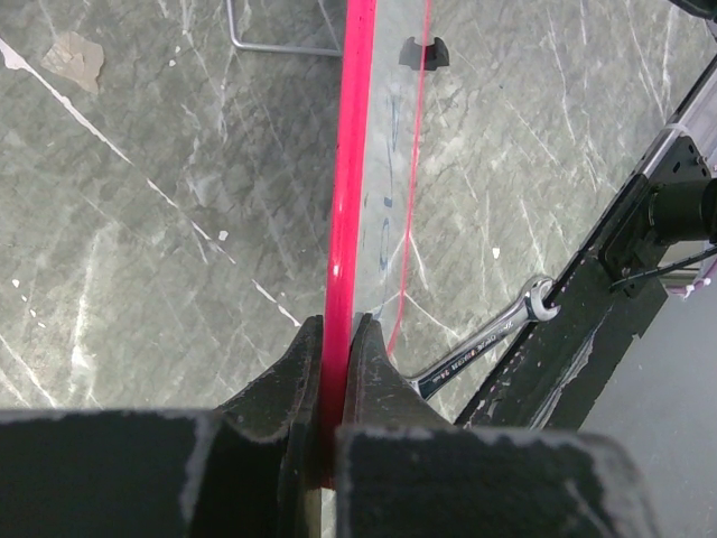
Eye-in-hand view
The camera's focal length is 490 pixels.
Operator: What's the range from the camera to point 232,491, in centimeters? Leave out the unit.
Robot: 4.2
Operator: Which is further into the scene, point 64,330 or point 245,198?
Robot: point 245,198
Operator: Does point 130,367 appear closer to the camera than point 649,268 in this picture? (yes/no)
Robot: yes
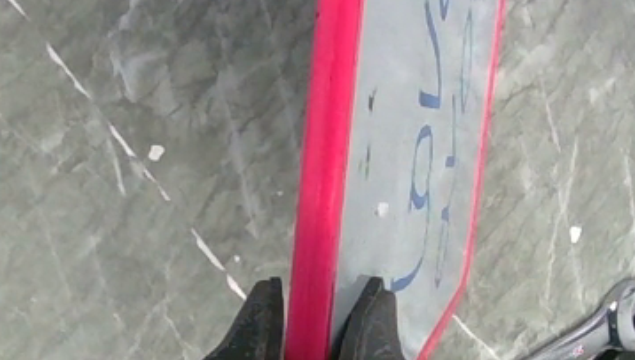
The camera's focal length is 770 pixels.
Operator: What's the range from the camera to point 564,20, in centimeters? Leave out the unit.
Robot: 42.5
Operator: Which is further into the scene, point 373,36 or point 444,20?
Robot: point 444,20
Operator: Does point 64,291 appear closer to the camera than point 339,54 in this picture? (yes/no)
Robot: no
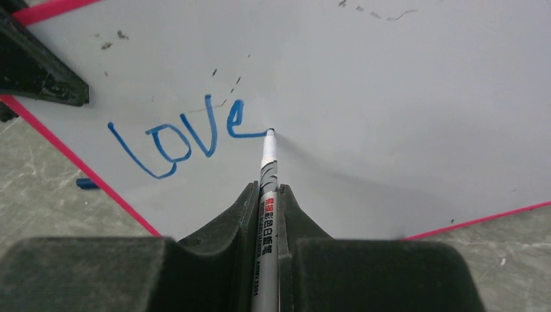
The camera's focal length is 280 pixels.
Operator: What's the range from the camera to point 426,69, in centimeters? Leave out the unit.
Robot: 17.3
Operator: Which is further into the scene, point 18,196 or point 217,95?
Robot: point 18,196
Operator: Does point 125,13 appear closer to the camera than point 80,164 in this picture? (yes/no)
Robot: yes
